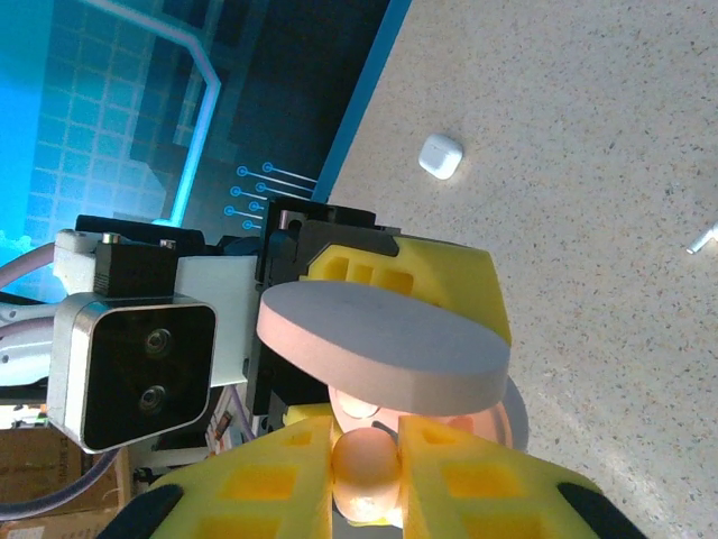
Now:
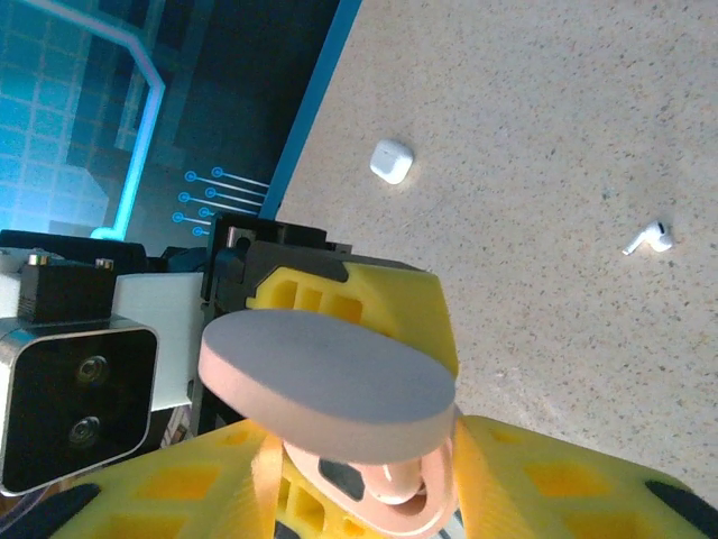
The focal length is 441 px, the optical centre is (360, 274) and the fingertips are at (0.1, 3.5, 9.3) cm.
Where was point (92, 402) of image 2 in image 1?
[157, 376]
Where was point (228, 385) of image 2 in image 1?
[286, 340]
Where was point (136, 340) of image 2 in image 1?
[196, 316]
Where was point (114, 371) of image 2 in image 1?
[177, 345]
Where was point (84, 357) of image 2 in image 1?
[151, 330]
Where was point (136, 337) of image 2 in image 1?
[197, 313]
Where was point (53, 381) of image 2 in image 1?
[124, 351]
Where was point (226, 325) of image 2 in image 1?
[282, 290]
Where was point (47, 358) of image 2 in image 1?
[119, 329]
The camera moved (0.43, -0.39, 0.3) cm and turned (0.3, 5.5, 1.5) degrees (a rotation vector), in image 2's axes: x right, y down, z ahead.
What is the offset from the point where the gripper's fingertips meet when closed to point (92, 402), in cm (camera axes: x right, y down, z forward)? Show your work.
Same point in image 1: (157, 376)
Lens distortion: small, but the shift is too small to rely on once the turn is undone
Depth ≈ 13.3 cm
Right of the camera = (x - centre x) × depth / focal length = (92 - 360) × 13.3 / 441 = -8.1 cm
Down from the camera = (y - centre y) × depth / focal length = (402 - 274) × 13.3 / 441 = 3.9 cm
From the fingertips = (right, down, depth) - fingertips = (-8.1, 3.9, 13.3) - (0.1, 3.5, 9.3) = (-8.2, 0.4, 4.0) cm
Between the fingers? no
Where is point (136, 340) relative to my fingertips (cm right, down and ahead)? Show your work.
Same point in image 1: (196, 316)
Lens distortion: small, but the shift is too small to rely on once the turn is undone
Depth ≈ 14.2 cm
Right of the camera = (x - centre x) × depth / focal length = (136 - 360) × 14.2 / 441 = -7.2 cm
Down from the camera = (y - centre y) × depth / focal length = (340 - 274) × 14.2 / 441 = 2.1 cm
From the fingertips = (right, down, depth) - fingertips = (-7.2, 2.1, 14.2) - (0.1, 3.5, 9.3) = (-7.3, -1.4, 4.9) cm
Between the fingers? no
